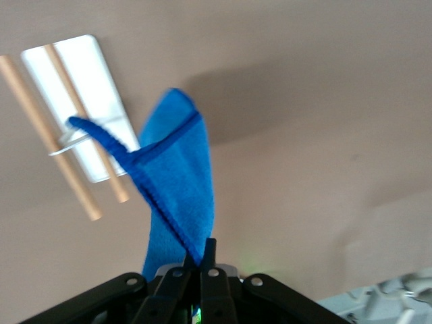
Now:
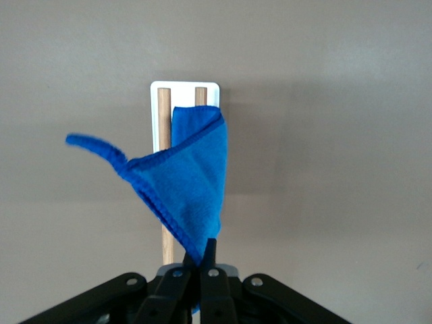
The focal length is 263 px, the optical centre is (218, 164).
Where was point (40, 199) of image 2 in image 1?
out of view
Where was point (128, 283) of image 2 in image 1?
on the gripper
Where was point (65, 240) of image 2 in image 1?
[19, 222]
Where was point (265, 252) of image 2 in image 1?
hidden
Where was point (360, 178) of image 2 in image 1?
[271, 92]
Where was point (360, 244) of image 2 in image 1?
[292, 154]
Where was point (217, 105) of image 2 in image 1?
[100, 57]
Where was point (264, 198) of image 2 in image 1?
hidden
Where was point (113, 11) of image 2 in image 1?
out of view
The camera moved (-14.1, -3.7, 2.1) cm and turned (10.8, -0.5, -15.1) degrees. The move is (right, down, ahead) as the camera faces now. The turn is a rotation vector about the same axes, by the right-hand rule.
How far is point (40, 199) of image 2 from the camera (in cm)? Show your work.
Same point in image 1: out of view, so can't triangulate
Depth by eye ≈ 45.2 cm
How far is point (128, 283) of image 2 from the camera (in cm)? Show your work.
Same point in image 1: it moves with the camera, so can't triangulate
Depth by eye ≈ 10.8 cm
